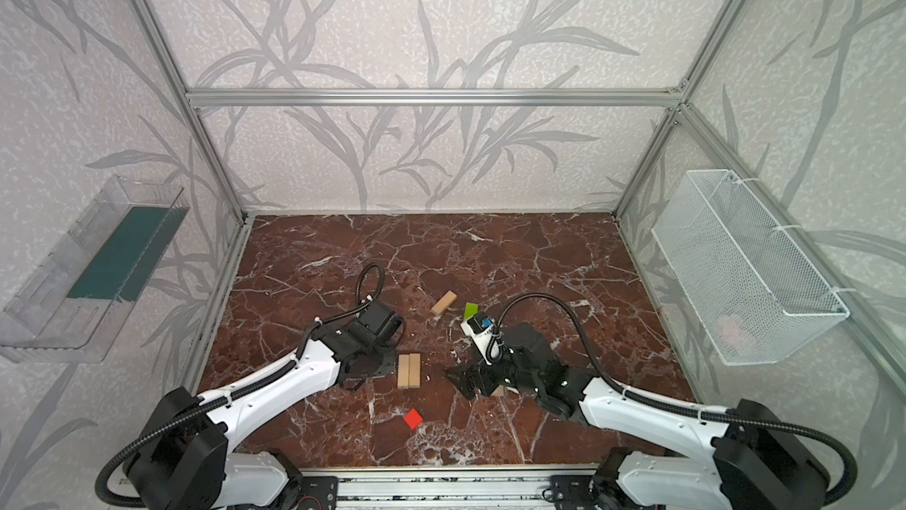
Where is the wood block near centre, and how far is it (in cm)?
(414, 361), 92.3 cm
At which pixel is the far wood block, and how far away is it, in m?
(445, 299), 1.033 m
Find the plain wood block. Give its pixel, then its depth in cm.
(403, 362), 91.7 cm
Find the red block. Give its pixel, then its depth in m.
(413, 418), 0.844 m
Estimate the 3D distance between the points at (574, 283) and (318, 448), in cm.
75.4
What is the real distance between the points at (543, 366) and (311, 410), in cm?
51.2
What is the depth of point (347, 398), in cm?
88.0
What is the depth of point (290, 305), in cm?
102.8
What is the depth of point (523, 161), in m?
1.151
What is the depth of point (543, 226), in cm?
121.5
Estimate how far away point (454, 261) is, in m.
1.129
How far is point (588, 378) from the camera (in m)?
0.615
